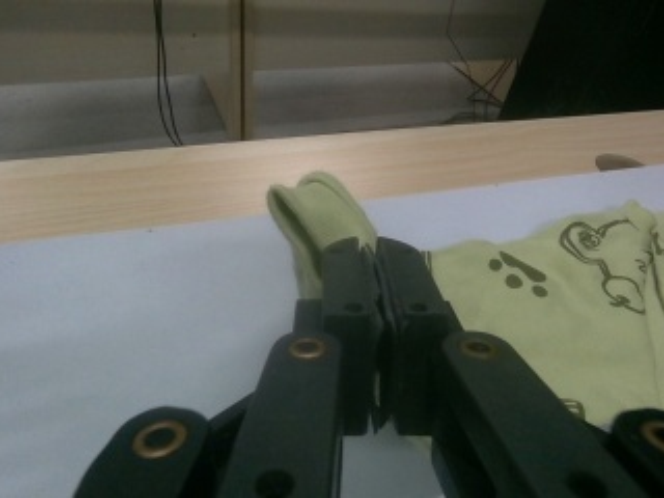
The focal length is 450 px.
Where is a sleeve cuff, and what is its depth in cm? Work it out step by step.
Position in the image: (320, 208)
Opposite edges: (290, 243), (366, 216)
Span in the image = sqrt((366 - 290)^2 + (243 - 216)^2) = 81 px
Actual span ≈ 2.7 cm
Distance from the camera = focal length * actual span / span in the image = 450 * 2.7 / 81 = 15.0 cm
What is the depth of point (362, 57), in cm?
136.5
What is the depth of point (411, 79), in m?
1.635
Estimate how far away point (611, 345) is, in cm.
19.1
